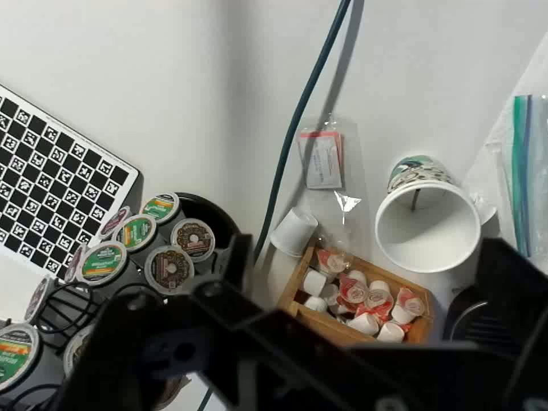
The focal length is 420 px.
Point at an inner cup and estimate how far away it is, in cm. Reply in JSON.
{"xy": [428, 236], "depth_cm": 41.8}
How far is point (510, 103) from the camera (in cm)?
41.5
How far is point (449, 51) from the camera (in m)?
0.41
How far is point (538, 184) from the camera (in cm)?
43.7
